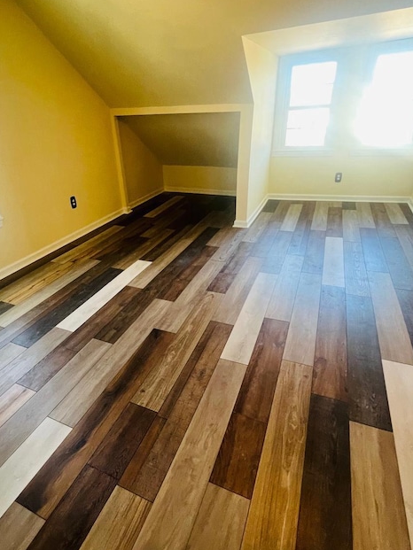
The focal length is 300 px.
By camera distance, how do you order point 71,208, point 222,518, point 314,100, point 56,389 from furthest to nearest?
point 314,100
point 71,208
point 56,389
point 222,518

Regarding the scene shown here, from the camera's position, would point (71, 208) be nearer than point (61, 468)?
No

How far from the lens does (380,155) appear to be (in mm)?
3918

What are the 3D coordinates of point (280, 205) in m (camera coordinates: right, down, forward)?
(0.96, -0.92, 4.14)

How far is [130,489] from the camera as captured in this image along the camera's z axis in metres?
1.07

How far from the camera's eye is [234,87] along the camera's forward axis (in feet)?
9.08

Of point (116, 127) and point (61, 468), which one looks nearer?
point (61, 468)

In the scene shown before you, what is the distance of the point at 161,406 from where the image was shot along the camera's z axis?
140 cm

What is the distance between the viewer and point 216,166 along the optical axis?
4.46m

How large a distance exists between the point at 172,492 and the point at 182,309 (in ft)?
3.80

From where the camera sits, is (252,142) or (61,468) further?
(252,142)

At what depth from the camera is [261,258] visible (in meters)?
2.78

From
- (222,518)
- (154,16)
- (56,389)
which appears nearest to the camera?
(222,518)

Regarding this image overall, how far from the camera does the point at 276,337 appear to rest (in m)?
1.84

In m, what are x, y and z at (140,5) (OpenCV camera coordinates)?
(-0.47, -1.85, 2.06)

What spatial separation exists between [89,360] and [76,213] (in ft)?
6.79

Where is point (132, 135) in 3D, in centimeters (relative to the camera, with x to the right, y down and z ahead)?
(-100, -185, 392)

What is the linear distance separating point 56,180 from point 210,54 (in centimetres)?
176

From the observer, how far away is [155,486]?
42.8 inches

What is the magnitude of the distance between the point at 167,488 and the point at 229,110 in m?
3.13

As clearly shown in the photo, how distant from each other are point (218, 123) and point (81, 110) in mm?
1484

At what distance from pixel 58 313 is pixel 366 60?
13.6 feet

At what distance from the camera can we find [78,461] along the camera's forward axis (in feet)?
3.79
